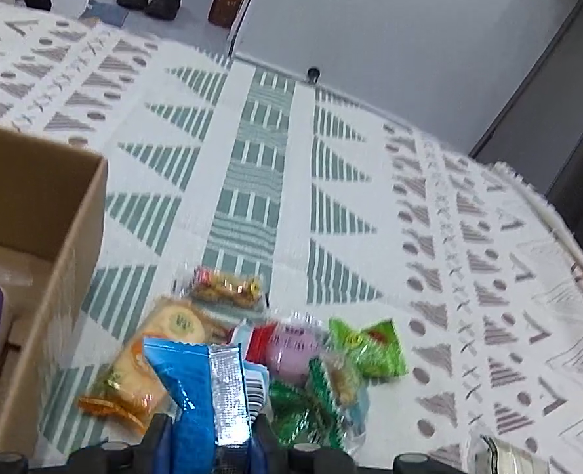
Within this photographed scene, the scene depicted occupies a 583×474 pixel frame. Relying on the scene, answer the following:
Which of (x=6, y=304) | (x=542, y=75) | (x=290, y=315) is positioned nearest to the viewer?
(x=6, y=304)

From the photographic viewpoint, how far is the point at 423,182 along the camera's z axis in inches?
22.25

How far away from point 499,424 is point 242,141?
355mm

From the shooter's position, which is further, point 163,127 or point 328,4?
point 328,4

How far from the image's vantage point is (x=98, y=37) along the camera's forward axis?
534 mm

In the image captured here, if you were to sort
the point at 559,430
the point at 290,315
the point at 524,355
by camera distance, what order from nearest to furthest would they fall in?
the point at 290,315, the point at 559,430, the point at 524,355

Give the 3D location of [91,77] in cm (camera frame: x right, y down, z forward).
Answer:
(-20.5, -17.7, 47.1)

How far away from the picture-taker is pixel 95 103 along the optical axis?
439 millimetres

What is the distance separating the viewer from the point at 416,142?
63.5cm

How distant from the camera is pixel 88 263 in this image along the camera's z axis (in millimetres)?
242

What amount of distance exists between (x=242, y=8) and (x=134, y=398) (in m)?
1.64

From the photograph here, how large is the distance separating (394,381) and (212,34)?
1664 mm

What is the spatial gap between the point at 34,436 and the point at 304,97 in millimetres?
512

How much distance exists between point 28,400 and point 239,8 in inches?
71.99

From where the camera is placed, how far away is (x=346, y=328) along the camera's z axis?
339mm

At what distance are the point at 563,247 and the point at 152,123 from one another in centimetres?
55.2

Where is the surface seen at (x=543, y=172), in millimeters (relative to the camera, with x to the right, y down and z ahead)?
(765, -213, 1323)

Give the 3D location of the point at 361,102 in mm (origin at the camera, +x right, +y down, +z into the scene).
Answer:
(251, -470, 1653)

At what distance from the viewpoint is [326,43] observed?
1527 mm

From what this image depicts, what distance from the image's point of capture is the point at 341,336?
0.33 m

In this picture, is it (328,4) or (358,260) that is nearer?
(358,260)

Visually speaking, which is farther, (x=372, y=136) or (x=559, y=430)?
(x=372, y=136)

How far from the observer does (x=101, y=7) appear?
1.58 meters
